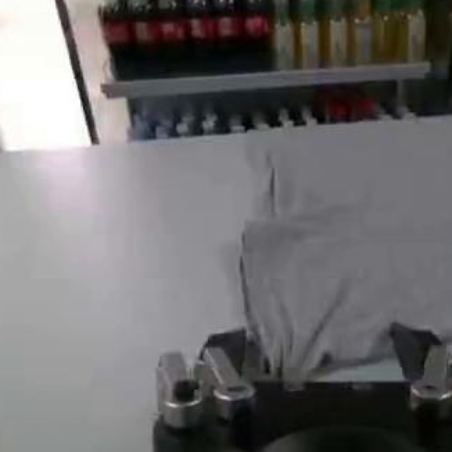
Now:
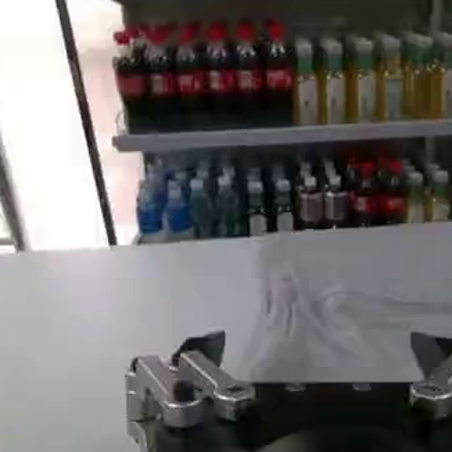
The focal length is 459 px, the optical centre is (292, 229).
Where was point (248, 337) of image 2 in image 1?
[238, 185]
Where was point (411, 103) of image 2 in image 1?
[380, 48]
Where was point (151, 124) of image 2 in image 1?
[137, 70]
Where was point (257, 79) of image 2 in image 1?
[236, 26]
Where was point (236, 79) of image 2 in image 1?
[216, 26]
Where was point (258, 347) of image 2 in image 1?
[245, 189]
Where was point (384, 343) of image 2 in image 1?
[339, 183]
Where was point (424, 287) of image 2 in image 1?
[373, 156]
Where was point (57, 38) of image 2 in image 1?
out of view
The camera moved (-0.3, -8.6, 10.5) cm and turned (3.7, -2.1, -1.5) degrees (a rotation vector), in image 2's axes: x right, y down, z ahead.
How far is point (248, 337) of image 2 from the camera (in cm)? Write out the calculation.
In image 1: (238, 185)
Lens distortion: small
Without the rotation = (238, 185) rotated by (-3.7, 2.1, 1.5) degrees = (256, 214)
Shift in y = 214 - 337 = -123 px
Pixels from centre = 214 - 229 = -15 px
Depth = (focal length * move down - pixels from centre * move ahead) / shift = (459 * (-8.6) - (-15) * 10.5) / (-123) = (-3947.4 - (-157.5)) / (-123) = -3789.9 / (-123) = 30.8 cm
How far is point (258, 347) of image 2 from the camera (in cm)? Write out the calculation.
In image 1: (245, 189)
Lens distortion: small
Without the rotation = (245, 189) rotated by (-3.7, 2.1, 1.5) degrees = (263, 218)
Shift in y = 218 - 347 = -129 px
Pixels from centre = 218 - 229 = -11 px
Depth = (focal length * move down - pixels from centre * move ahead) / shift = (459 * (-8.6) - (-11) * 10.5) / (-129) = (-3947.4 - (-115.5)) / (-129) = -3831.9 / (-129) = 29.7 cm
